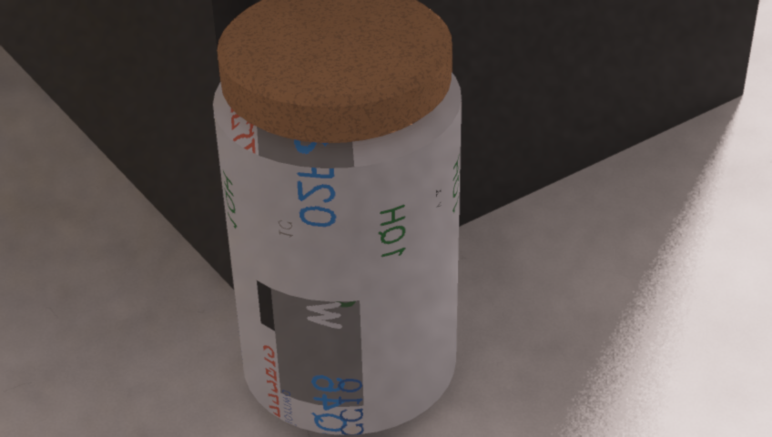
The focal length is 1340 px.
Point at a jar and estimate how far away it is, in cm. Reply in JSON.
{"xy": [341, 207], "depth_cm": 37.2}
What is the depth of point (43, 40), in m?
0.572
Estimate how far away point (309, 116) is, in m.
0.357
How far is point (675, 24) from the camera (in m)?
0.538
